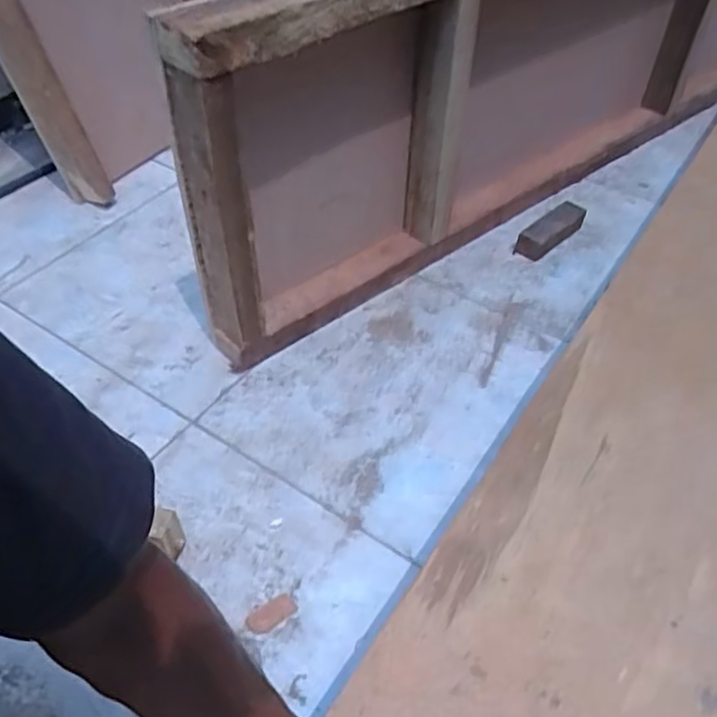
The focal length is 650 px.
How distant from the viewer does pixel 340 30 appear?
2.185ft

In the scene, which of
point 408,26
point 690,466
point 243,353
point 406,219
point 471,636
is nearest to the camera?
point 471,636

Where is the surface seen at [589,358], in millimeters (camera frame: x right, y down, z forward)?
(264, 2, 752)

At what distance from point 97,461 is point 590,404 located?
574mm

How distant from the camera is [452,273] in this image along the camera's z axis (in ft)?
3.312

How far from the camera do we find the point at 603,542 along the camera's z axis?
0.614 meters

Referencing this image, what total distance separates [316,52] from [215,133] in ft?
0.453

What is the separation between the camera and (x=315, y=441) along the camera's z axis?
2.554 feet

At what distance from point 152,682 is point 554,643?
0.351 metres

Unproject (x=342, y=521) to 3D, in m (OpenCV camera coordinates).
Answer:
(-0.018, 0.180, 0.704)

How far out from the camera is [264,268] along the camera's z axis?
899 mm

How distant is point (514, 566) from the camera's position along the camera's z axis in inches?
23.22

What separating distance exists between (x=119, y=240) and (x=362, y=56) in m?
0.540

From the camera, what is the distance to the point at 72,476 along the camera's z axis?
262mm

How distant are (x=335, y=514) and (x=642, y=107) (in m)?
0.980

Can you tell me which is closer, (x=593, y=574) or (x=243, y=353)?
(x=593, y=574)

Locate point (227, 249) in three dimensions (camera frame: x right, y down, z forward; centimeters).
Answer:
(-14.9, -12.1, 74.6)

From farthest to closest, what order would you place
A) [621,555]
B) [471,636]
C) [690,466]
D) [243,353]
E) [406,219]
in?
[406,219], [243,353], [690,466], [621,555], [471,636]

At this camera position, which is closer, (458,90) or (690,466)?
(690,466)

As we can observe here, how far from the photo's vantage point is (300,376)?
2.808 ft

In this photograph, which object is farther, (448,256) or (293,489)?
(448,256)

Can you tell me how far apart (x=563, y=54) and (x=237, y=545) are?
0.812m

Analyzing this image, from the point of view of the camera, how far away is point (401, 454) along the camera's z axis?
2.514 ft
